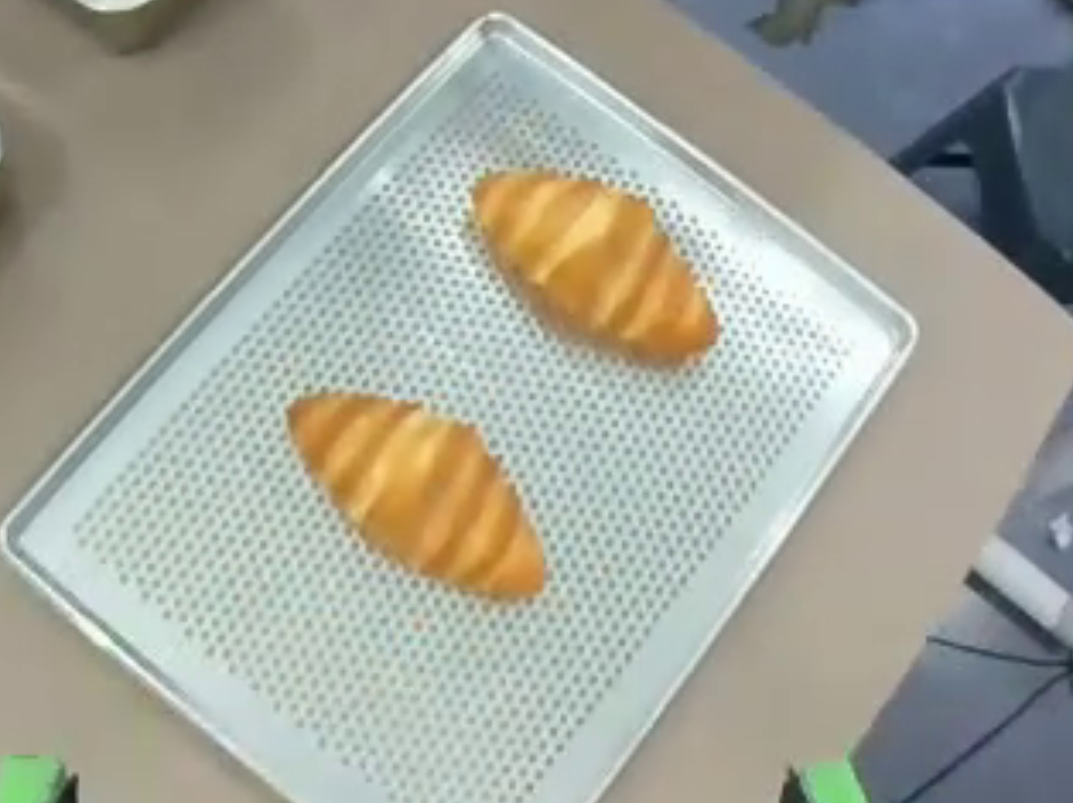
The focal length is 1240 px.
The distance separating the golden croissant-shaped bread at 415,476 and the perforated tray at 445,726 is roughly 12 centimeters.
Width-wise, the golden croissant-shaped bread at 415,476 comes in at 7 centimeters.
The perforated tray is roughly 31 centimeters across.
